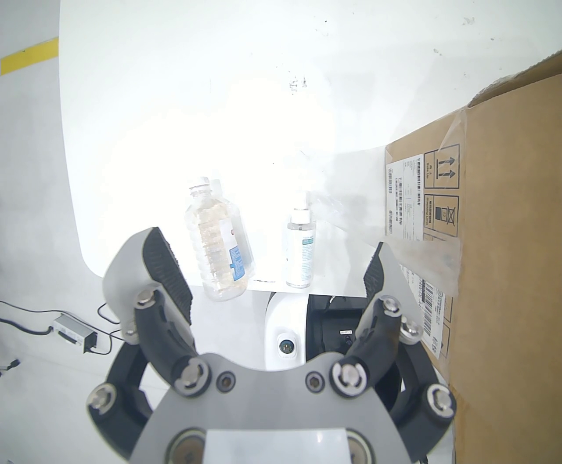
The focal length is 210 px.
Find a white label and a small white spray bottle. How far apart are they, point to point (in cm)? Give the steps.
White label: pixel (405, 190), depth ≈ 23.2 cm
Small white spray bottle: pixel (301, 229), depth ≈ 30.0 cm
Difference in the image plane ≈ 11.6 cm
Depth difference = 30.0 - 23.2 = 6.8 cm
Total distance = √(difference in the image plane² + depth difference²) = √(11.6² + 6.8²) = 13.4 cm
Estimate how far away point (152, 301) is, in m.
0.088
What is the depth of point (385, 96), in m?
0.277
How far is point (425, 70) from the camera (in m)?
0.263
